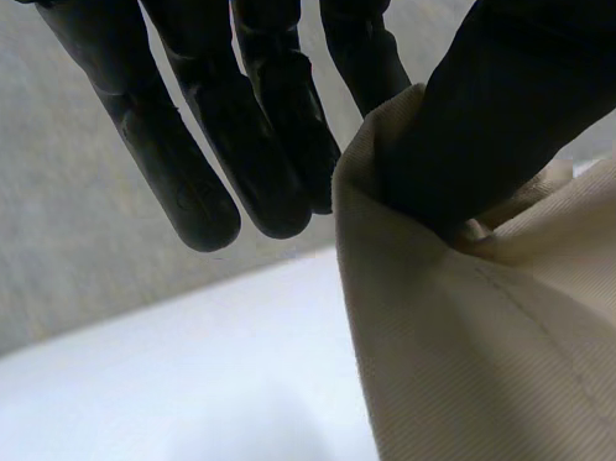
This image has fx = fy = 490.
the point at (266, 292) z distance from camera (cm)	62.5
the point at (17, 431) z distance from camera (cm)	45.3
lens-to-point at (32, 105) distance (cm)	60.7
sensor-to-point at (219, 366) distance (cm)	47.0
